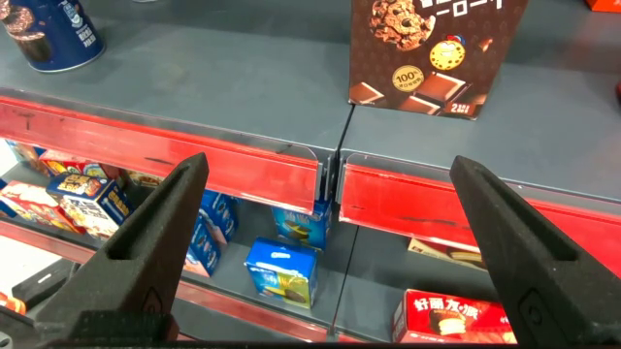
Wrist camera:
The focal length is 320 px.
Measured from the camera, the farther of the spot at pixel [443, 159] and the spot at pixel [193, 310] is the spot at pixel [193, 310].
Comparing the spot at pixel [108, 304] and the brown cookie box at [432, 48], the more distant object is the brown cookie box at [432, 48].
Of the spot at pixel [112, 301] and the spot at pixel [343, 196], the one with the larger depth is the spot at pixel [343, 196].
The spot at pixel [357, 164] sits 8 in from the camera.
